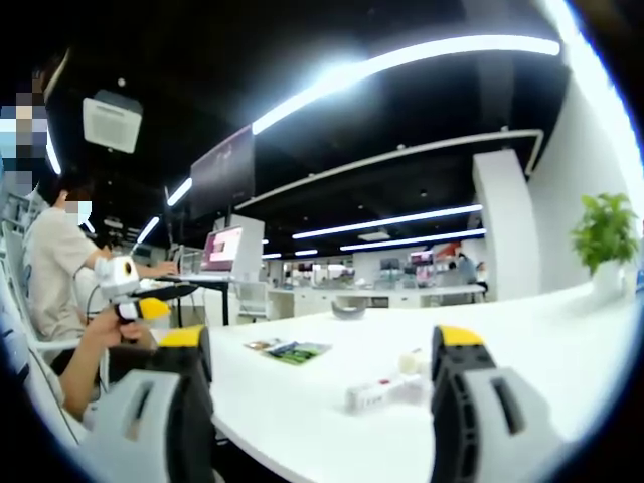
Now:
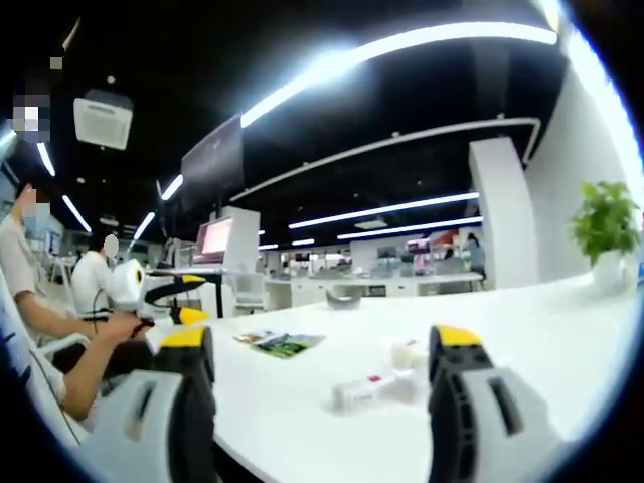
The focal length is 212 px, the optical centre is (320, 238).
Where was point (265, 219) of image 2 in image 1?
[269, 229]
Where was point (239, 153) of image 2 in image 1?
[251, 164]
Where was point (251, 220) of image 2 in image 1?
[256, 229]
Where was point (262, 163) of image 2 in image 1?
[271, 173]
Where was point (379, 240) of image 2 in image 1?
[382, 252]
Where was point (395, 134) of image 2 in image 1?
[401, 146]
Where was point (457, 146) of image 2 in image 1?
[461, 158]
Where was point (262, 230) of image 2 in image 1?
[265, 239]
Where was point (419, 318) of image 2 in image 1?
[422, 327]
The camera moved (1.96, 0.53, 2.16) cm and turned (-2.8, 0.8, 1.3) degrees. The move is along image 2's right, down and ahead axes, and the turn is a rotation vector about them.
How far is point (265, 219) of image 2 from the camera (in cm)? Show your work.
Same point in image 1: (269, 229)
Lens distortion: small
Without the rotation = (269, 229) rotated by (2.8, -0.8, -1.3) degrees = (265, 220)
Disparity in y = 220 - 219 = 1 px, too small to triangulate
Estimated depth: about 547.7 cm
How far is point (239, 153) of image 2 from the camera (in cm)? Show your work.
Same point in image 1: (251, 164)
Lens distortion: too large to triangulate
Estimated depth: about 76.9 cm
